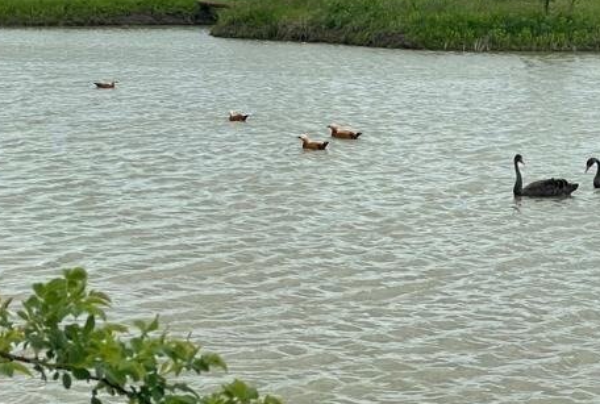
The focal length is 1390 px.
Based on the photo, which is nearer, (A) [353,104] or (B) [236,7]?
(A) [353,104]

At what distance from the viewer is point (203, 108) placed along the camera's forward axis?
1061 inches

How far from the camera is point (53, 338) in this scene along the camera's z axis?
363 cm

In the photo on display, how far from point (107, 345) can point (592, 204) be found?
14.1 metres

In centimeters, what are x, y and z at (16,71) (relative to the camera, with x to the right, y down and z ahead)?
(-690, -319, 3427)

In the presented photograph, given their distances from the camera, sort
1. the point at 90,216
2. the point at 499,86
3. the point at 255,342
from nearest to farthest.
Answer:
the point at 255,342, the point at 90,216, the point at 499,86

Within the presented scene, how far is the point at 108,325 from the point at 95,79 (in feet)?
97.2

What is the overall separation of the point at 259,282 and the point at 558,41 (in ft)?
102

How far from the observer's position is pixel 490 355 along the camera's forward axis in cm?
1077

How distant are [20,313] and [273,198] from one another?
13685 millimetres

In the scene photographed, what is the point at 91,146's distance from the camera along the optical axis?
21635 millimetres

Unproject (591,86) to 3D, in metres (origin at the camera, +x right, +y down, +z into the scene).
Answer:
(6.76, -2.68, 31.88)

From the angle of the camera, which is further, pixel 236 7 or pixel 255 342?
pixel 236 7

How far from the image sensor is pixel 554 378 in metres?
10.3

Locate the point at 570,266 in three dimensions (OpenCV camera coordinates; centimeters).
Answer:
(270, 65, 1380)

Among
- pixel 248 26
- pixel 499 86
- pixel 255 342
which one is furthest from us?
pixel 248 26

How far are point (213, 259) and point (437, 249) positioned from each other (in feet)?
7.77

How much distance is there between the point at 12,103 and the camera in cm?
2731

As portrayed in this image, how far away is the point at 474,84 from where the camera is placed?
32165 millimetres

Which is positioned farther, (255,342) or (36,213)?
(36,213)

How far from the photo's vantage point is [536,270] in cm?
1361

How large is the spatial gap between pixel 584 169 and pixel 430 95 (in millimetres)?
10802

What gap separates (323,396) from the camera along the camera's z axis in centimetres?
980
